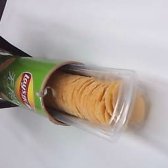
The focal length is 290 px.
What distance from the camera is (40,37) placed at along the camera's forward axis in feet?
1.549

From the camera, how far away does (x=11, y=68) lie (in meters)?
0.356

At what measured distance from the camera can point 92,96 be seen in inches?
10.25

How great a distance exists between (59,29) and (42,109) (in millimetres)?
173

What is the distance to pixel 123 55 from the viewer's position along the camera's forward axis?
321 millimetres

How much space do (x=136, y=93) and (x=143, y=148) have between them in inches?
2.09

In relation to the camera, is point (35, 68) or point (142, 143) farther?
point (35, 68)

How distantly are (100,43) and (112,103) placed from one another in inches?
5.04

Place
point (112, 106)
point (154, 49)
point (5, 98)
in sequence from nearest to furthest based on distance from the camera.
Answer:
1. point (112, 106)
2. point (154, 49)
3. point (5, 98)

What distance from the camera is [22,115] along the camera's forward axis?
45.5cm

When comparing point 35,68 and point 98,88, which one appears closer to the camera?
point 98,88

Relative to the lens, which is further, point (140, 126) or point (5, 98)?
point (5, 98)

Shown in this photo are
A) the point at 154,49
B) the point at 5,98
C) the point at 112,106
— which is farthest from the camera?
the point at 5,98

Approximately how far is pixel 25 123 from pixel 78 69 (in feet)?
0.565

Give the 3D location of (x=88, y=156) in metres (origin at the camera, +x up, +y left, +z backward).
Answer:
(-0.080, -0.005, -0.325)

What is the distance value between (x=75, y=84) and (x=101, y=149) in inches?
3.17

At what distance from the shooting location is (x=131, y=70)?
0.307 metres

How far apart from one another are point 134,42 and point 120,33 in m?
0.027

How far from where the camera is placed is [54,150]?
374 millimetres

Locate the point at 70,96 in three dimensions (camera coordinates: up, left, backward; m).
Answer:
(-0.011, 0.013, -0.282)

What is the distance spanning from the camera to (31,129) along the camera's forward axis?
428 mm

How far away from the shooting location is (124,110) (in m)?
0.247

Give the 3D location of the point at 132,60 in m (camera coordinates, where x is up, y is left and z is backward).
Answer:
(0.025, -0.051, -0.310)
